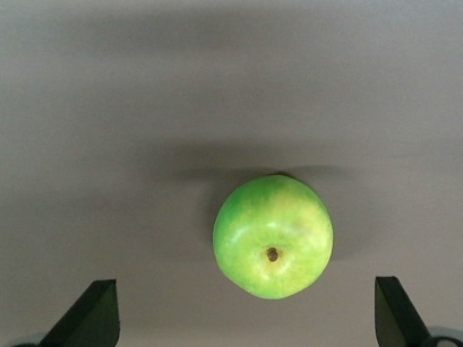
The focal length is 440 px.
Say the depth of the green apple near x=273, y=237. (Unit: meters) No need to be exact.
0.27 m.

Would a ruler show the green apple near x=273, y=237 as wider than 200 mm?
Nope.

